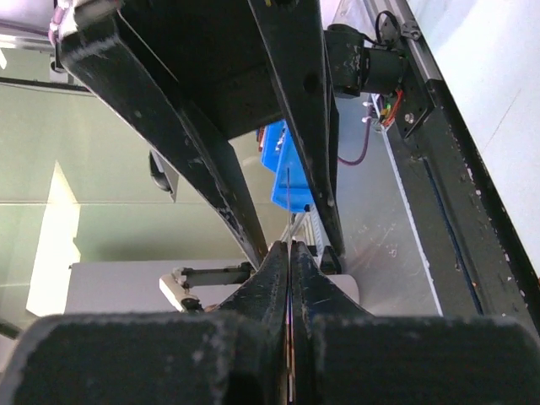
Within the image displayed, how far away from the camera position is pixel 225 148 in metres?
0.17

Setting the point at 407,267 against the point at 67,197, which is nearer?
the point at 407,267

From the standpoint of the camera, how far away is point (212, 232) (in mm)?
1940

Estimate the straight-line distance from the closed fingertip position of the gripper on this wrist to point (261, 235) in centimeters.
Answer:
3.0

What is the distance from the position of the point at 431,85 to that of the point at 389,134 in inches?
4.37

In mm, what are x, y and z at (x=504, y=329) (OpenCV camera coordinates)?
(22, 12, 32)

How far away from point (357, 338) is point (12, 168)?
5.840 feet

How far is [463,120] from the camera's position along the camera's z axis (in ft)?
1.38

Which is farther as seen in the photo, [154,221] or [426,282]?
[154,221]

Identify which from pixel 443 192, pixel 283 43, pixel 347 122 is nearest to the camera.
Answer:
pixel 283 43

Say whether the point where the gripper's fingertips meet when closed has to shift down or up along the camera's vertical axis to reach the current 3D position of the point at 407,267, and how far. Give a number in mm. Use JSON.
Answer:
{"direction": "down", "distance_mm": 76}

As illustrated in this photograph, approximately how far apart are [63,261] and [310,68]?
2.17 m

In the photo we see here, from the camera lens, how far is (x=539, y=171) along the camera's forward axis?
0.32m

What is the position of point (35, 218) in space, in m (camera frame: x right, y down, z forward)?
(-1.063, 0.075, 1.707)

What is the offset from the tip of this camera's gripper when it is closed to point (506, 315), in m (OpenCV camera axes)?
(0.228, 0.095, 0.197)

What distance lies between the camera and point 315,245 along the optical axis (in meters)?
0.88

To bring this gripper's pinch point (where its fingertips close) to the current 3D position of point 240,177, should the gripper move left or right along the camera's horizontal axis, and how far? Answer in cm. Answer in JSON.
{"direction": "left", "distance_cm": 2.3}

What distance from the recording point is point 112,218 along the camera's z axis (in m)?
1.77

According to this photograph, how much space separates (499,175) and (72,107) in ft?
4.50

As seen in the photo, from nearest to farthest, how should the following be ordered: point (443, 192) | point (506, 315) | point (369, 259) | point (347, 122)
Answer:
point (506, 315), point (443, 192), point (369, 259), point (347, 122)

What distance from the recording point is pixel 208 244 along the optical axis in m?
2.02

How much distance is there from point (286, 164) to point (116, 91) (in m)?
0.68

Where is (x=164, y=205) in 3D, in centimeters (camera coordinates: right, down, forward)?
(-49.8, 1.4, 175.3)

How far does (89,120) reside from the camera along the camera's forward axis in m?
1.37

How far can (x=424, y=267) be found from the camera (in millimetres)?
467
